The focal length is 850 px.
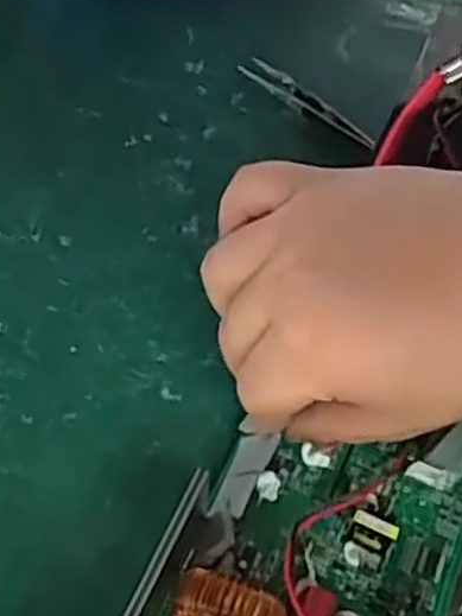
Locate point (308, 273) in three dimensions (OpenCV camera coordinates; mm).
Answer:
(23, -10, 256)

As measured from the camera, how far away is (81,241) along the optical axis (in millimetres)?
391

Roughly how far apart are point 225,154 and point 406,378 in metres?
0.200

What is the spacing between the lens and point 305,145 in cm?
42.4

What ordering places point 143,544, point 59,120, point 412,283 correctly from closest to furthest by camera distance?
point 412,283, point 143,544, point 59,120

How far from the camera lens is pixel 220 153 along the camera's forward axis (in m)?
0.422

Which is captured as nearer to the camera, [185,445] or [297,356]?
[297,356]

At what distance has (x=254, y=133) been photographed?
1.412 feet

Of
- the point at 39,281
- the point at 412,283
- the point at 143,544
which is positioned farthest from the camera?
the point at 39,281

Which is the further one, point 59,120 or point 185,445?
point 59,120

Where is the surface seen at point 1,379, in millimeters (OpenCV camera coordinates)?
(-96, 30, 355)

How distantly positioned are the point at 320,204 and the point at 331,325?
0.138 ft

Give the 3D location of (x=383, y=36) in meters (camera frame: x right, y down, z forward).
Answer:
(0.083, -0.150, 0.463)

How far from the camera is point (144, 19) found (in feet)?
1.508

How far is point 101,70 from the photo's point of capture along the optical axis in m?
0.442

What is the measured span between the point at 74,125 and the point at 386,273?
0.228 m

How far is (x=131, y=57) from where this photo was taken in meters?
0.447

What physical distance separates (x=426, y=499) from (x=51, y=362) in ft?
0.535

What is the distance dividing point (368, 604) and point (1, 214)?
0.760ft

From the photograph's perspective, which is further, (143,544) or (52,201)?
(52,201)

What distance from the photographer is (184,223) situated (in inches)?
15.66

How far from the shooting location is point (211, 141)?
42.6 cm

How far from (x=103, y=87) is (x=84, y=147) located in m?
0.042
